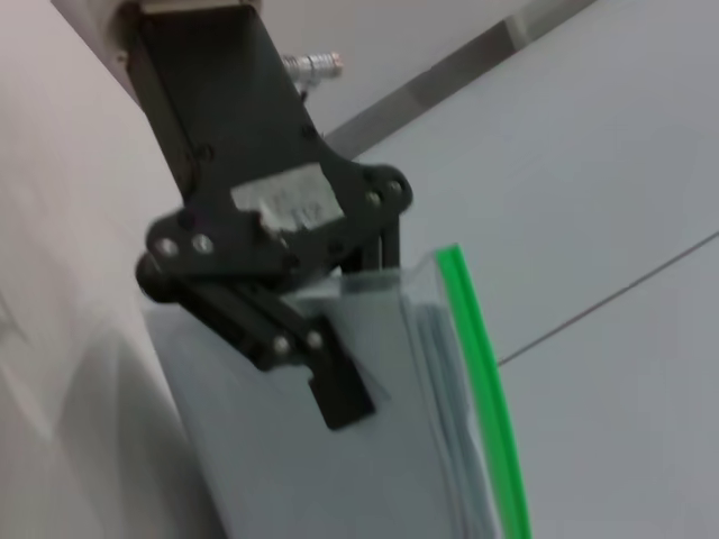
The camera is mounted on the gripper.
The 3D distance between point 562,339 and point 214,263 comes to 0.481 meters.
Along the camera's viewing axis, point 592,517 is 0.481 meters out.
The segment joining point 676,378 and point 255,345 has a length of 0.456 meters.
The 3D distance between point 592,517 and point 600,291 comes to 0.192 meters.
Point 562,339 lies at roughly 0.573 meters from the camera.
